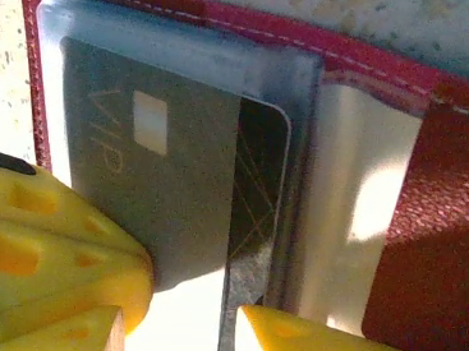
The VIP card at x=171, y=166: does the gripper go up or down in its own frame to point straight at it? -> To aim directly at the VIP card at x=171, y=166, the end effector must shift, in its own frame, up.
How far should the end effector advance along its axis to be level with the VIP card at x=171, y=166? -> Moving straight along its axis, the tool tip reaches the level of the VIP card at x=171, y=166 after 1.2 centimeters.
